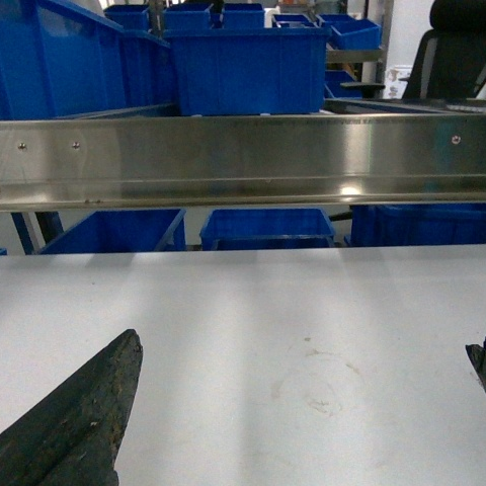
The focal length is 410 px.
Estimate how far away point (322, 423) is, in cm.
31.8
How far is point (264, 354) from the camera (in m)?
0.382
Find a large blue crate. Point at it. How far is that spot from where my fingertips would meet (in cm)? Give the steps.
Where the fingertips would meet: pixel (313, 346), depth ≈ 10.0 cm
Large blue crate: pixel (104, 223), depth ≈ 142.2 cm
Forward = object depth − fingertip depth = 142.2 − 10.0 = 132.2 cm
Right of the fingertips ≈ -61.0 cm
Down from the fingertips ≈ -12.9 cm
Straight-line distance = √(forward² + right² + down²) = √(132.2² + (-61.0)² + (-12.9)²) = 146.2 cm
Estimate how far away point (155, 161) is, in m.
0.445
